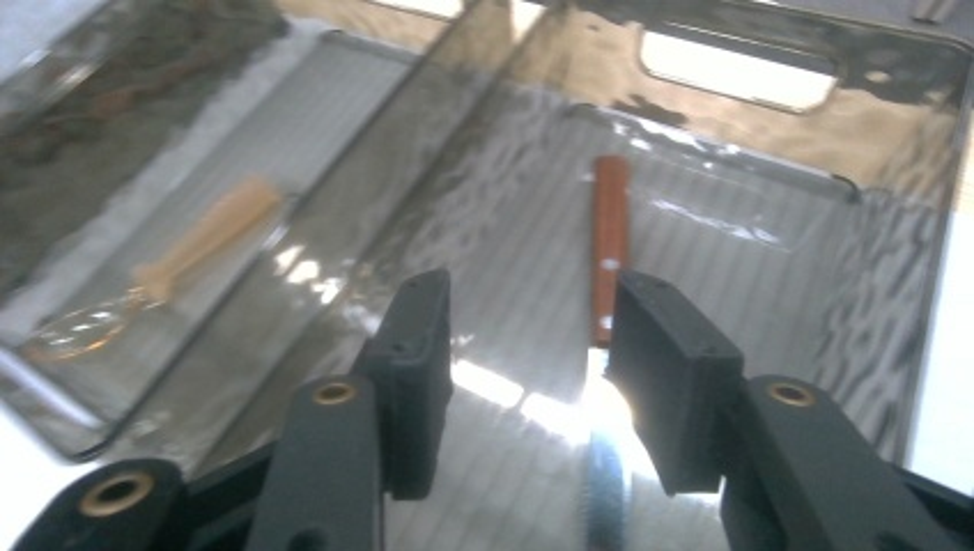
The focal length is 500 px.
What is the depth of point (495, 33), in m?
0.245
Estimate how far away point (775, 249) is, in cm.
23.2
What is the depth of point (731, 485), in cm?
7.0
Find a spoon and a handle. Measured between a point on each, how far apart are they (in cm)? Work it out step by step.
Spoon: at (72, 336), depth ≈ 24.6 cm
Handle: at (251, 200), depth ≈ 26.5 cm
Difference in the image plane ≈ 10.7 cm
Depth difference = 26.5 − 24.6 = 1.9 cm
Distance = √(difference in the image plane² + depth difference²) = √(10.7² + 1.9²) = 10.9 cm
